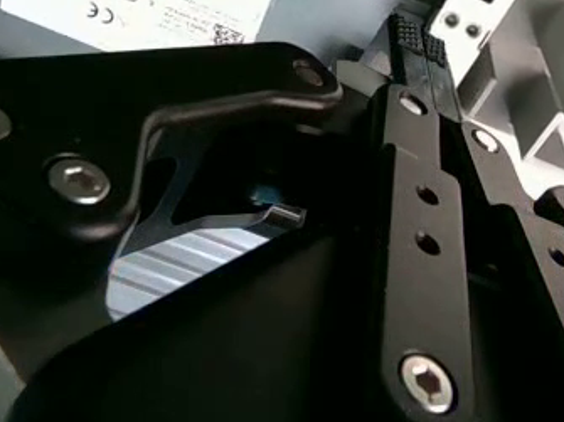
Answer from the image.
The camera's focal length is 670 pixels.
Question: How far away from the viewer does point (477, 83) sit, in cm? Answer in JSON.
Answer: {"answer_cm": 34.4}

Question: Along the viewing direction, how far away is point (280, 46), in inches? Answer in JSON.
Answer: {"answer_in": 4.7}

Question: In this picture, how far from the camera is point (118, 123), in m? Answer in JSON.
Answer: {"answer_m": 0.087}

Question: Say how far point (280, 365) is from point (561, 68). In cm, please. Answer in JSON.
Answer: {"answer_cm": 29.8}

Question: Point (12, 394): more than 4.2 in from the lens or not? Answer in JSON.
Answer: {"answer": false}

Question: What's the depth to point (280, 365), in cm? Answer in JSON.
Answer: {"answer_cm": 7.2}

